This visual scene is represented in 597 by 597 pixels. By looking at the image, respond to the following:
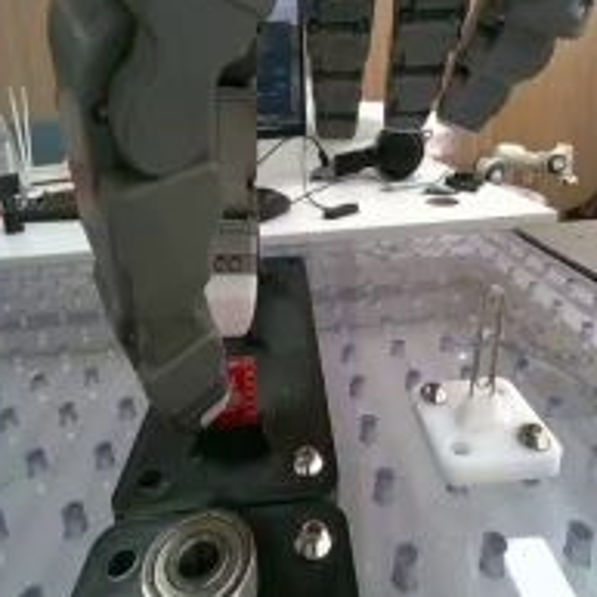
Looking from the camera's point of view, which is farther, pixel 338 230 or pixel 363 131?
pixel 363 131

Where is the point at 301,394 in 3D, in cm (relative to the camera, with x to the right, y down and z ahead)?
(0.1, 2.8, 16.4)

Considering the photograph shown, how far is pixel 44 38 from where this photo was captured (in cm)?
247.5

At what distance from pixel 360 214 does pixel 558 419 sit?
56.7 centimetres

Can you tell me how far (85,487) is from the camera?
144 mm

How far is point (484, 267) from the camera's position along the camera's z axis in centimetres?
28.7

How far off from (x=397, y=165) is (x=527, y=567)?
2.800 feet

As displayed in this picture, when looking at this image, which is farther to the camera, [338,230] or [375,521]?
[338,230]

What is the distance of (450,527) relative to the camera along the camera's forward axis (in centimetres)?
12.1

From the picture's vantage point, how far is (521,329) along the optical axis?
0.21 metres

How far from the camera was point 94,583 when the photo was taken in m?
0.10

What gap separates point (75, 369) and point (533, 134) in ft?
9.51

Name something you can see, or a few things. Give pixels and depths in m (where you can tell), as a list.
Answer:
- smooth white block [493, 453]: 0.134 m
- shiny steel ring [199, 564]

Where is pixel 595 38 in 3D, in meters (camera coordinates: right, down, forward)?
(1.778, -1.173, 2.433)

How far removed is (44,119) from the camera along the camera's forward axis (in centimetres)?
256.8

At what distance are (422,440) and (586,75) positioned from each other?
3077 millimetres

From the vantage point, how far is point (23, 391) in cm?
19.5

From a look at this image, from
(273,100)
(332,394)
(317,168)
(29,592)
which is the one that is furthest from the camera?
(317,168)
